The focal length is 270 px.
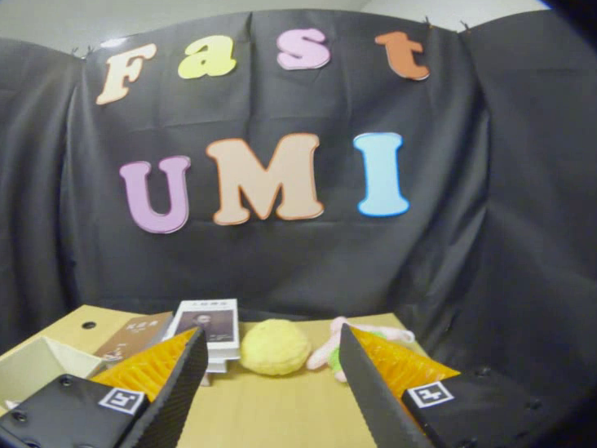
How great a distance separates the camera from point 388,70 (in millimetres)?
926

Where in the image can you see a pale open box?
[28, 370]

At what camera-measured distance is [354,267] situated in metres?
1.026

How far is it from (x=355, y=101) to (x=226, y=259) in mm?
886

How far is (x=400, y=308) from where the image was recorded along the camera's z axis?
110.0cm

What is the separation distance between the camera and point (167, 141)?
962 mm

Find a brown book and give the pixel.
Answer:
(134, 336)

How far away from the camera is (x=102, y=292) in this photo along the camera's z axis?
0.977 meters

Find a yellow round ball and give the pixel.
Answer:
(275, 347)

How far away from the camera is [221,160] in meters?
0.967

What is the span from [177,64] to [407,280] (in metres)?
1.522

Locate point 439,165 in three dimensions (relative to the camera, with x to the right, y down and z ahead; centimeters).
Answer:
(58.6, -27.9, 97.8)

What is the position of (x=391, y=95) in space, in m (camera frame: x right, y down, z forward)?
(0.401, -0.612, 0.954)

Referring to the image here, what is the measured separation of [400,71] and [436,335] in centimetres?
149.0

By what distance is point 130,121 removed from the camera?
0.957 meters

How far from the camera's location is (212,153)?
3.159ft

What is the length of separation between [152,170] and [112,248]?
43.3 cm
